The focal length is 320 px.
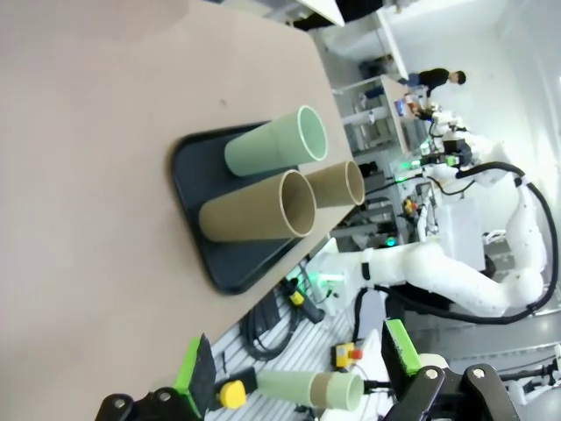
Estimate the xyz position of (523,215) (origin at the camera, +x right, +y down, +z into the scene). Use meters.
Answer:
(0.722, -0.004, 0.752)

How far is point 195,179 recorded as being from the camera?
476 mm

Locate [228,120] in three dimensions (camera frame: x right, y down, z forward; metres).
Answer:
(-0.095, -0.176, 0.564)

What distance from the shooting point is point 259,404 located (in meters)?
0.70

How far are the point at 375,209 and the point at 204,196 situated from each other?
2.14 metres

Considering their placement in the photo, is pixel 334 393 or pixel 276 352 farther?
pixel 276 352

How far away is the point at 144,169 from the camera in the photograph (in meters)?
0.40

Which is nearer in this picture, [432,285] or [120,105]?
[120,105]

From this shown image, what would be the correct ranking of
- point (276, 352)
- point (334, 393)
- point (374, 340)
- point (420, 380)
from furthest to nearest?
point (374, 340) > point (276, 352) > point (334, 393) > point (420, 380)

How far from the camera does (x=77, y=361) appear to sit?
28.0 cm

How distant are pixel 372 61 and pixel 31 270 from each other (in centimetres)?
490.2

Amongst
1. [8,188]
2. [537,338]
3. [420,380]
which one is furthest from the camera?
[537,338]

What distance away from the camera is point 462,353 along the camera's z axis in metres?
3.04

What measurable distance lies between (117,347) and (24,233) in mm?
171

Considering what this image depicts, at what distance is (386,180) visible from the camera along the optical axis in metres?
2.21

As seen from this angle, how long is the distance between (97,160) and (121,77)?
0.434 feet

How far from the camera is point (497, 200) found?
3803mm

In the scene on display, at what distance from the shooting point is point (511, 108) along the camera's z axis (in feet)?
11.66

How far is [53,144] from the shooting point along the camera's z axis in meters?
0.30

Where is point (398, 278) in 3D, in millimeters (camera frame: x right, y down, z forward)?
(351, 184, 893)

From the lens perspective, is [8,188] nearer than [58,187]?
Yes

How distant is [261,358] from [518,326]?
3607 mm

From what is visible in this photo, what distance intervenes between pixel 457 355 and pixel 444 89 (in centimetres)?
365.3
